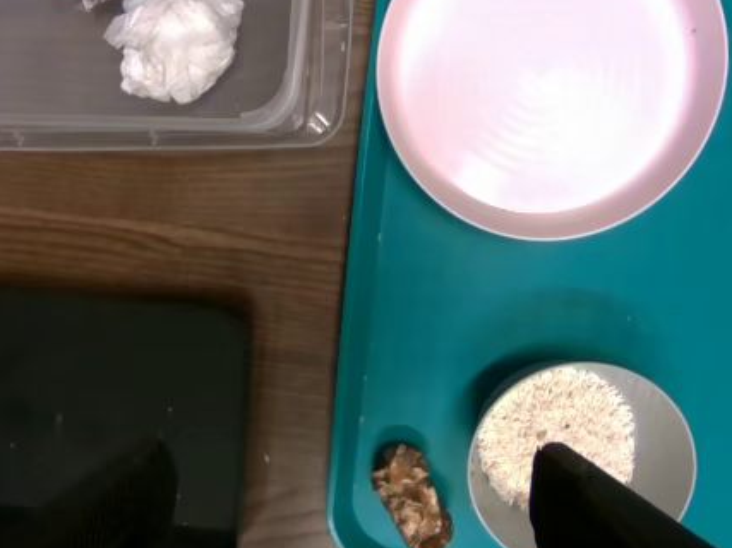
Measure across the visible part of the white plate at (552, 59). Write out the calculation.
True size: about 18.6 cm
Opposite edges: (379, 99), (720, 99)
Size in pixels = 720 - 379 = 341 px
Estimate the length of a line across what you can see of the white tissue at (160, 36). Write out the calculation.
True size: about 7.3 cm
Opposite edges: (108, 27), (234, 51)
Size in pixels = sqrt((234 - 108)^2 + (51 - 27)^2) = 128 px
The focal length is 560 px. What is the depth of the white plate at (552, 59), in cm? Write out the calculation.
Depth = focal length * true size / size in pixels = 560 * 18.6 / 341 = 30.5 cm
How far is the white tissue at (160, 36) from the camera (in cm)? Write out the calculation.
Depth = focal length * true size / size in pixels = 560 * 7.3 / 128 = 31.9 cm
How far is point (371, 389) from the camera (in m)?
0.348
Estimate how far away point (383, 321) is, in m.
0.342
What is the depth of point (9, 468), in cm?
36.8
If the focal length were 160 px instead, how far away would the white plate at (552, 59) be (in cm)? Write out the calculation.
Depth = focal length * true size / size in pixels = 160 * 18.6 / 341 = 8.7 cm
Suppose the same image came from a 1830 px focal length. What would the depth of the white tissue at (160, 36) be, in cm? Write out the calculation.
Depth = focal length * true size / size in pixels = 1830 * 7.3 / 128 = 104.4 cm
